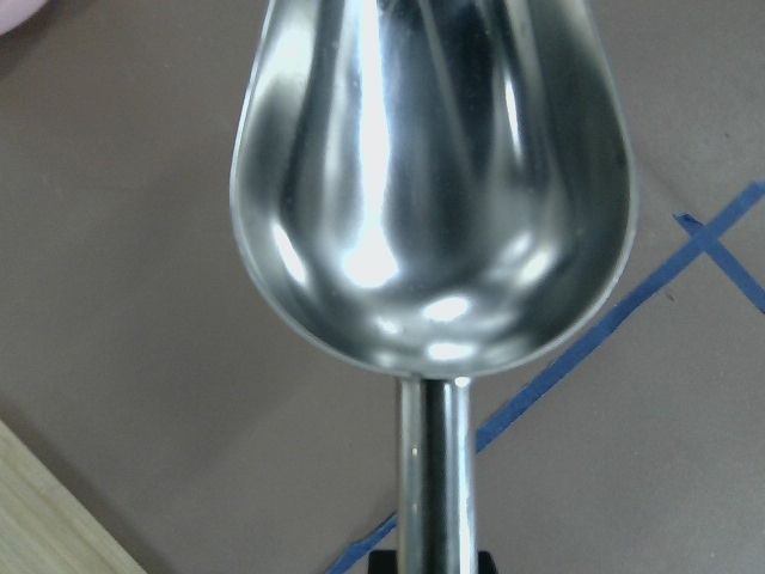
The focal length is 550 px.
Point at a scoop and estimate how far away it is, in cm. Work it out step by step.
Position in the image: (434, 185)
Edges: (258, 287), (611, 287)
Apparent span = 611 − 258 = 353 px
Real span ≈ 7.8 cm
Depth = focal length × real span / apparent span = 550 × 7.8 / 353 = 12.2 cm
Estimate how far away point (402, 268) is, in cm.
11.8
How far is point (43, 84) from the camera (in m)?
0.31
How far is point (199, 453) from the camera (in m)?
0.29
